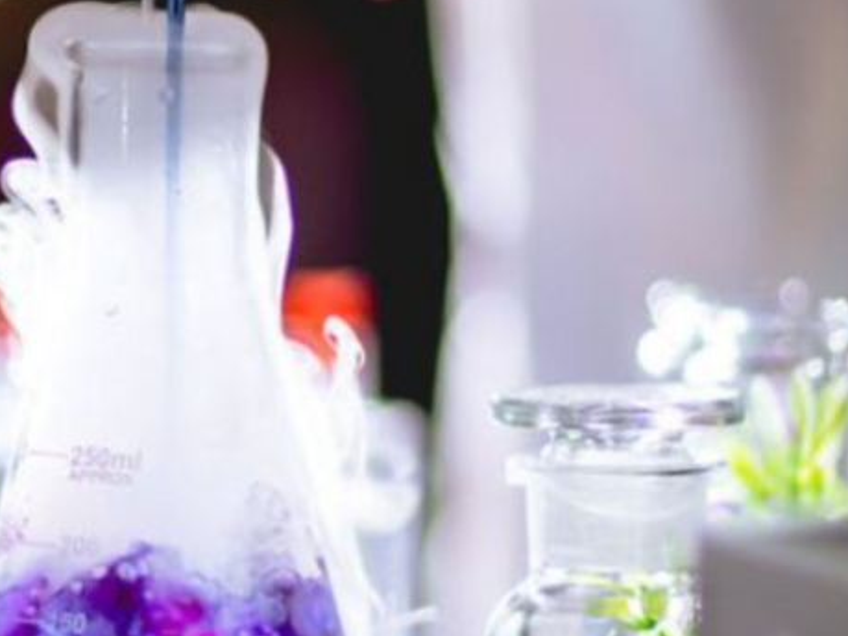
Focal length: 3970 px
Let me know the depth of the clear glass vial near (601,620).
[a] 29.9 inches
[b] 19.8 inches
Answer: a
How much length does the glass jar lid near (617,407) have?
[a] 1.1 inches
[b] 1.8 inches
[c] 0.7 inches
[d] 2.8 inches
Answer: b
